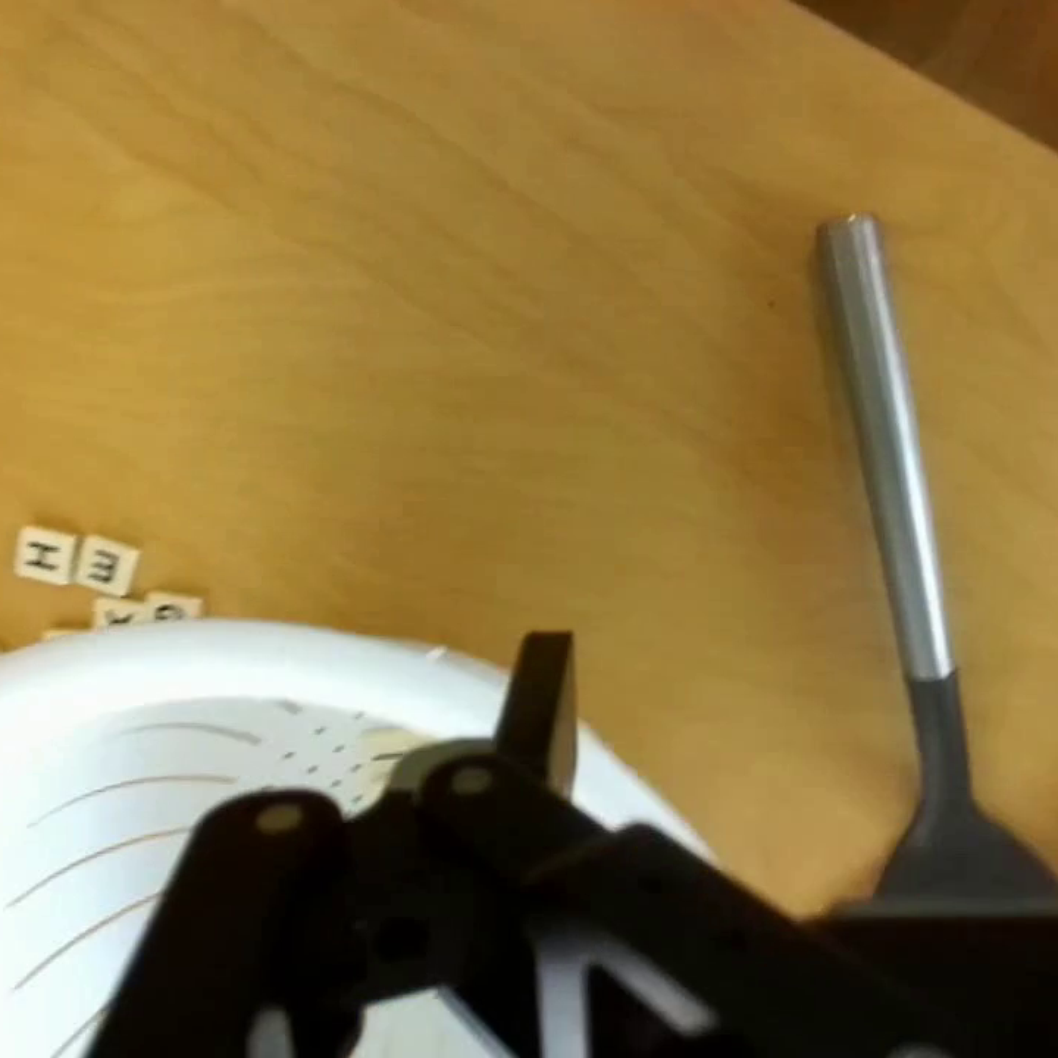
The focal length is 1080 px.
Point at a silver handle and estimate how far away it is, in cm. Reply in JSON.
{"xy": [867, 340], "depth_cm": 36.0}
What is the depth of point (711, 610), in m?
0.396
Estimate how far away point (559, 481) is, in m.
0.388
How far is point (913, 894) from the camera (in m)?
0.405
